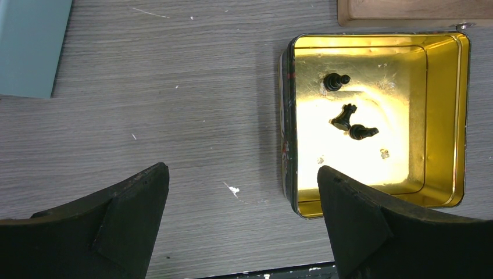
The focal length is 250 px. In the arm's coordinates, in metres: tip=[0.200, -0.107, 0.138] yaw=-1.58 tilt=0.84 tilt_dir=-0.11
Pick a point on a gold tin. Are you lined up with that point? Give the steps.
Gold tin: pixel (406, 69)
Going straight down, the gripper lands at: (232, 152)
Error right in the image ≈ 0.196 m
Error up in the image ≈ 0.093 m
Image right, in the arm's axes = (cos(yaw), sin(yaw)) = (cos(-1.58), sin(-1.58)) = (-0.009, -1.000)
Image up, in the arm's axes = (-sin(yaw), cos(yaw)) = (1.000, -0.009)
Move = error right × image right + error up × image up = 0.196 × (-0.009, -1.000) + 0.093 × (1.000, -0.009) = (0.091, -0.197) m
Target = tip + move = (0.200, -0.107) + (0.091, -0.197) = (0.291, -0.304) m
Distance to move = √(0.091² + (-0.197)²) = 0.217 m
Lined up (within 0.02 m)? 0.217 ≥ 0.02, so no
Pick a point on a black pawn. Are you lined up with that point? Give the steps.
Black pawn: pixel (334, 79)
Going straight down, the gripper lands at: (232, 152)
Error right in the image ≈ 0.107 m
Error up in the image ≈ 0.078 m
Image right, in the arm's axes = (cos(yaw), sin(yaw)) = (cos(-1.58), sin(-1.58)) = (-0.009, -1.000)
Image up, in the arm's axes = (-sin(yaw), cos(yaw)) = (1.000, -0.009)
Move = error right × image right + error up × image up = 0.107 × (-0.009, -1.000) + 0.078 × (1.000, -0.009) = (0.077, -0.108) m
Target = tip + move = (0.200, -0.107) + (0.077, -0.108) = (0.277, -0.215) m
Distance to move = √(0.077² + (-0.108)²) = 0.133 m
Lined up (within 0.02 m)? 0.133 ≥ 0.02, so no
